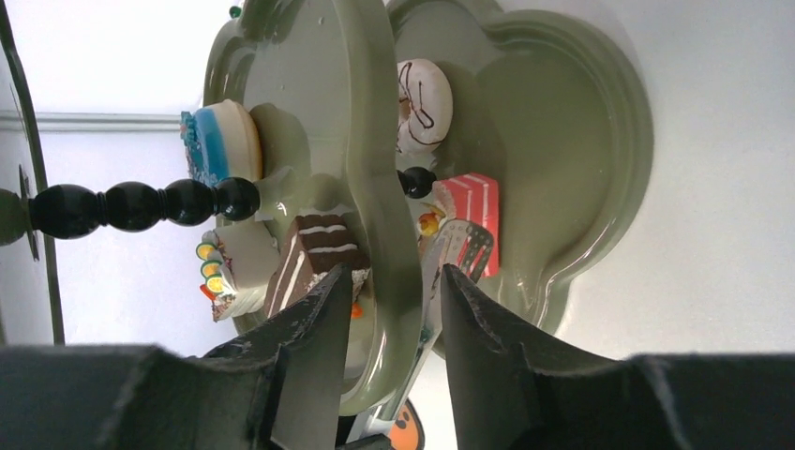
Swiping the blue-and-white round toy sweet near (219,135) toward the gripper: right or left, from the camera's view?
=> right
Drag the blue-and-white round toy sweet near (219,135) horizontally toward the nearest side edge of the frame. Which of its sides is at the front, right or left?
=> left
